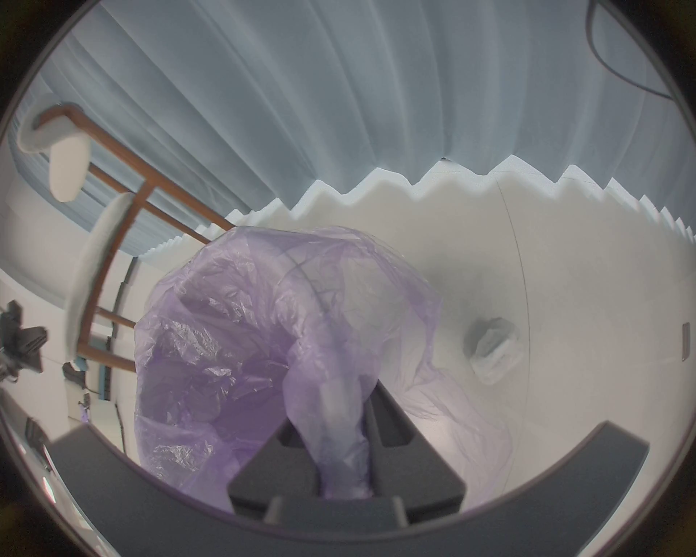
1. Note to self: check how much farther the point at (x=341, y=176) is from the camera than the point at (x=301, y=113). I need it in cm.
17.7 centimeters
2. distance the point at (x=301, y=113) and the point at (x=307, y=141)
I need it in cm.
8.4 centimeters
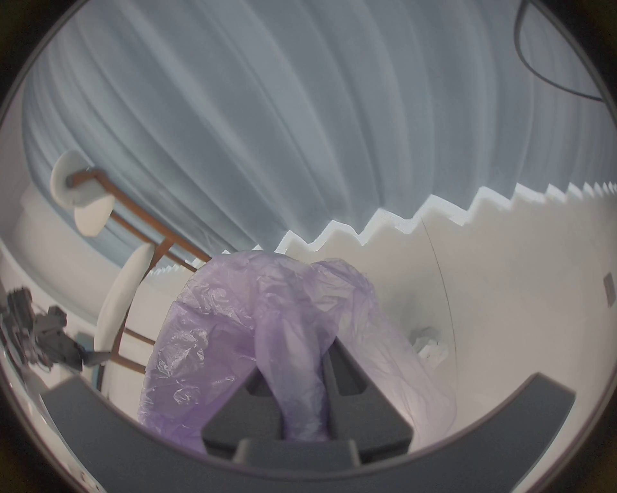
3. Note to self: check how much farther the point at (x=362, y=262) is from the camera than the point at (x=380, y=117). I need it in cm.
23.9 centimeters
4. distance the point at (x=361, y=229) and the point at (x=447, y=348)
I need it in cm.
44.9 centimeters
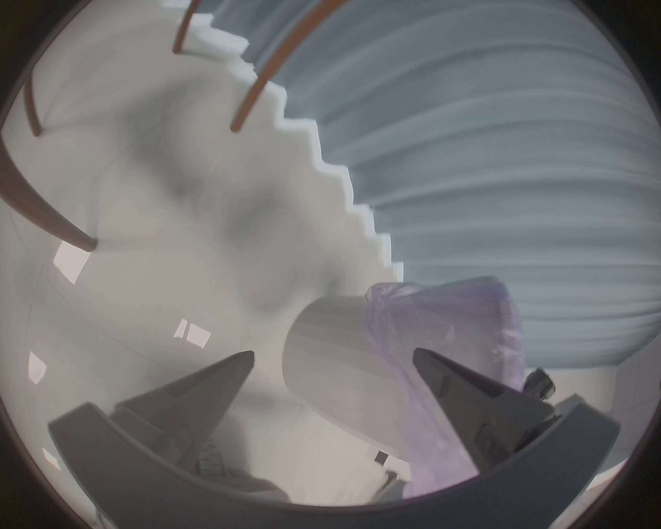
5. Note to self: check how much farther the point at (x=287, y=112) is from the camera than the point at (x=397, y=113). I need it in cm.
9.2 centimeters
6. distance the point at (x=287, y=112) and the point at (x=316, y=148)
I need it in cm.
14.9 centimeters
